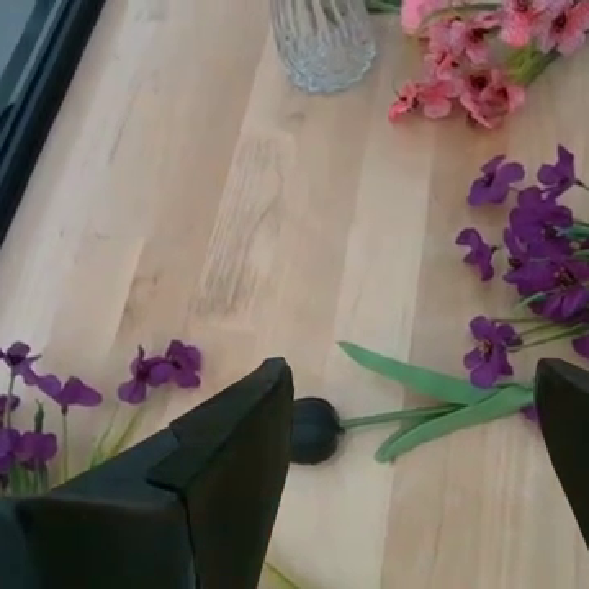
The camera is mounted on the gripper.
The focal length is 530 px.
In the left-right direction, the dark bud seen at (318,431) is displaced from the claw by 36 mm left.
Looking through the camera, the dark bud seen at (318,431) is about 273 mm away.
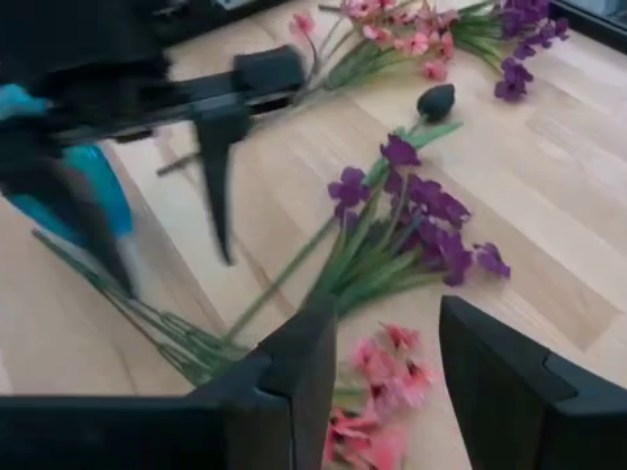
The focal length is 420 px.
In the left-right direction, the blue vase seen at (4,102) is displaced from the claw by 195 mm left.
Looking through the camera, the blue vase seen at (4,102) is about 221 mm away.
